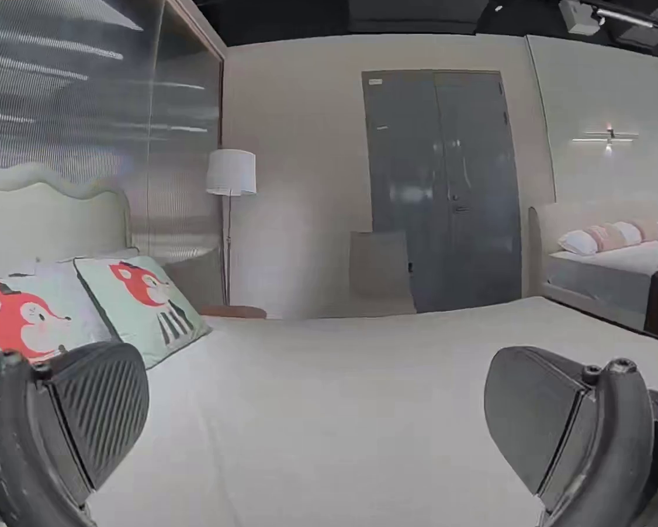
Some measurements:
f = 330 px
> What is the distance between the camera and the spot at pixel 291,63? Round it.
Roughly 9 feet.
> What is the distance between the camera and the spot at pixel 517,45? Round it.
Roughly 9 feet.
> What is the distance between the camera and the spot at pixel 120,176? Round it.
Roughly 5 feet.
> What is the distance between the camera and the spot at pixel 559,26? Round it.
Roughly 8 feet.
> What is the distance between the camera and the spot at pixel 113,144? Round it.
Roughly 4 feet.
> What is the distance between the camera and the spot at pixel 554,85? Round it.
Roughly 9 feet.
